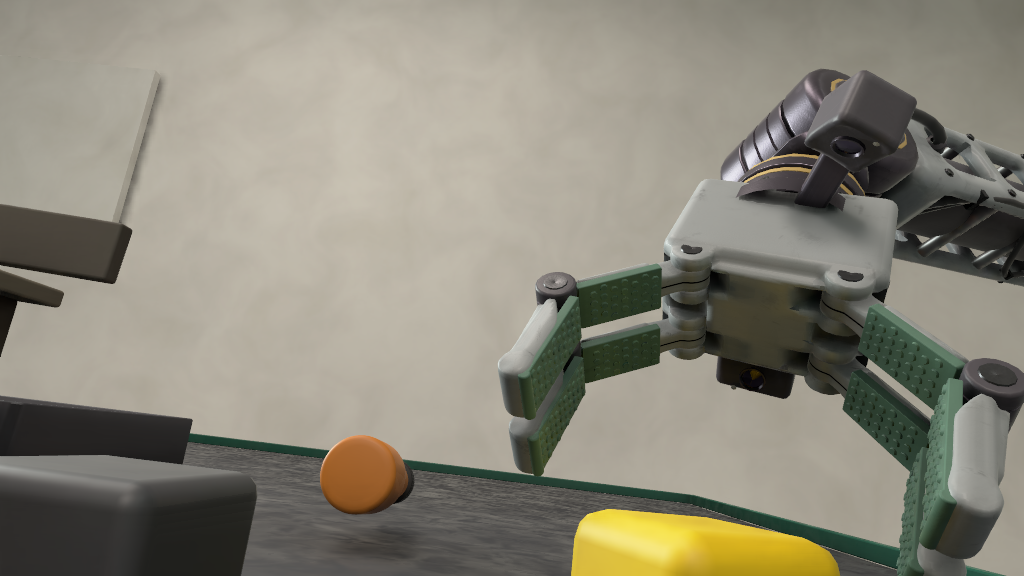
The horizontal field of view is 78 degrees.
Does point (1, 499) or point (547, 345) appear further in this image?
point (547, 345)

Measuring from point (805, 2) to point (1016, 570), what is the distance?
2.85 m

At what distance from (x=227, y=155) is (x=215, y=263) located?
56.5 centimetres

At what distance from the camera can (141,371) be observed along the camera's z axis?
293.2 centimetres

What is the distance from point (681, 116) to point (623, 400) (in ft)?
4.80

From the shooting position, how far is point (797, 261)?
23.3 cm

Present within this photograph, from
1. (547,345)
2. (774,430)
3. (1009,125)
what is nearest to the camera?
(547,345)

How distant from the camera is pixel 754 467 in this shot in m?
2.80

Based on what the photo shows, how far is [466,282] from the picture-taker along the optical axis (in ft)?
9.91

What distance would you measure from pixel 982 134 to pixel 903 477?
1764mm

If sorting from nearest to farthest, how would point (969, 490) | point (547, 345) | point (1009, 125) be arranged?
point (969, 490)
point (547, 345)
point (1009, 125)

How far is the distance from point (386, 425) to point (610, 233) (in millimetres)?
1379

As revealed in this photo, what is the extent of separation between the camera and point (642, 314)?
2.97m

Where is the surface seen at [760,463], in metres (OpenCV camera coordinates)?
(1.094, 0.773, 2.801)

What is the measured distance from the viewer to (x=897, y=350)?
0.20 m

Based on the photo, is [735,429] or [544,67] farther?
[544,67]

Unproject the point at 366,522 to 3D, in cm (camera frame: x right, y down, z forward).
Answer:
(-12.1, 19.4, 52.7)

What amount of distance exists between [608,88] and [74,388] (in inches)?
115.31

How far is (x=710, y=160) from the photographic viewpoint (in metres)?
3.16

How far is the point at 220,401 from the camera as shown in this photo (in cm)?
289.4

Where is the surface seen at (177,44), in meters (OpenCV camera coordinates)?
(-1.765, -1.285, 3.357)

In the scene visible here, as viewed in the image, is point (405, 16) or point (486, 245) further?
point (405, 16)

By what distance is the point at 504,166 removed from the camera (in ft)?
10.38
